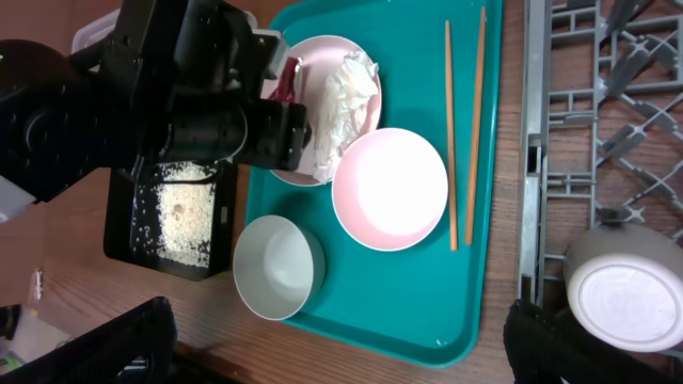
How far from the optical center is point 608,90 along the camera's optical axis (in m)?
0.27

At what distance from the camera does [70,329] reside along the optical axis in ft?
2.33

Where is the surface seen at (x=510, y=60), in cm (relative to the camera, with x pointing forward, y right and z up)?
(33.2, 16.6, 12.6)

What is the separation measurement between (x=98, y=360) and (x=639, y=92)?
0.38m

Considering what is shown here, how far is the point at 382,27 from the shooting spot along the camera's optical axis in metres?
0.40

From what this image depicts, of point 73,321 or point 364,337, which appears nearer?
point 364,337

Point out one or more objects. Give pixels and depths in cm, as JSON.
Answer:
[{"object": "rice grains", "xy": [188, 208], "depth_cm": 54.2}, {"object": "white bowl", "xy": [625, 288], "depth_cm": 19.4}]

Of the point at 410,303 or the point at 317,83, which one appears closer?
the point at 410,303

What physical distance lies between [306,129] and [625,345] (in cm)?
31.2

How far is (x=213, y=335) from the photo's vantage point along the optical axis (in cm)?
50.6

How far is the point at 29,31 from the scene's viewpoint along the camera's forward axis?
2.498 feet

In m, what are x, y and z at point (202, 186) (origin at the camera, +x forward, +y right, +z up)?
(0.534, -0.210, 0.007)

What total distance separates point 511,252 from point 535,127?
13.8 centimetres

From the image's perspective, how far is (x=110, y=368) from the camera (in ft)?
0.23

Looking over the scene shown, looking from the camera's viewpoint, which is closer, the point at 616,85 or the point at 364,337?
the point at 616,85

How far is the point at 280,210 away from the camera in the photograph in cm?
45.9

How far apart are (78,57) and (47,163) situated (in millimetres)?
84

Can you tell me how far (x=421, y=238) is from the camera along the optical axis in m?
0.32
